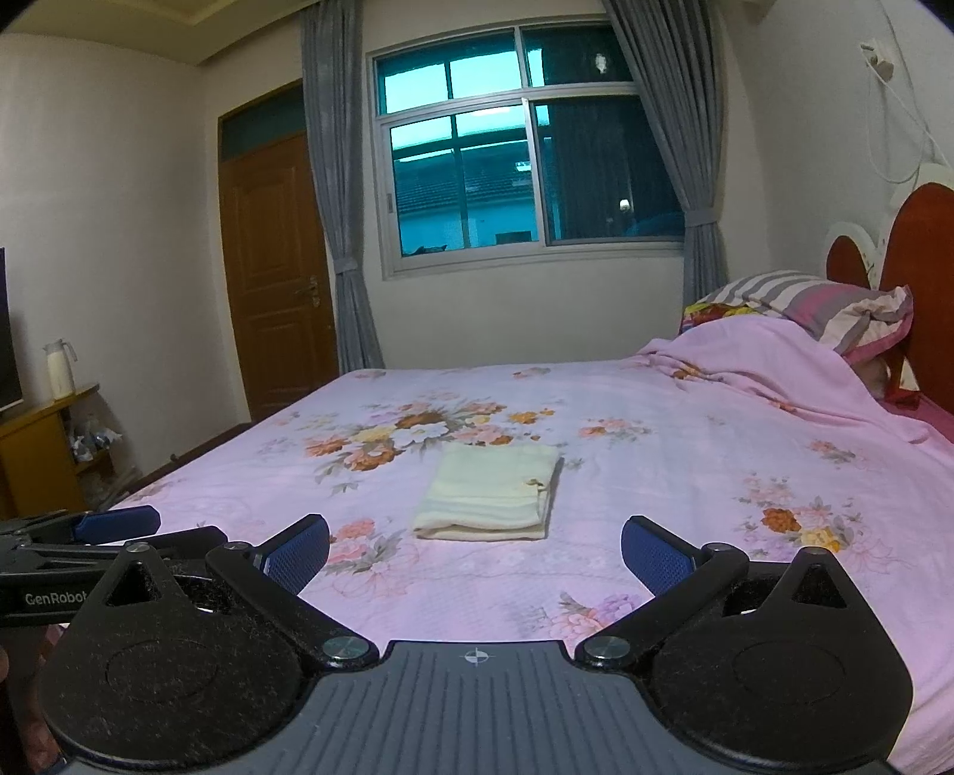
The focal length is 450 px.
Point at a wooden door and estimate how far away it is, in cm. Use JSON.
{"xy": [272, 281], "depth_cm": 252.5}
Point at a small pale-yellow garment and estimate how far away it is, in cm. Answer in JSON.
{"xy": [495, 492], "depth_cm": 66.3}
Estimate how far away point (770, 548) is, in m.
0.452
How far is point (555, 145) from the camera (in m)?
2.008
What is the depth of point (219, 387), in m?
2.720
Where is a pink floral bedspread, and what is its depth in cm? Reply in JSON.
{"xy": [716, 453], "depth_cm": 71.1}
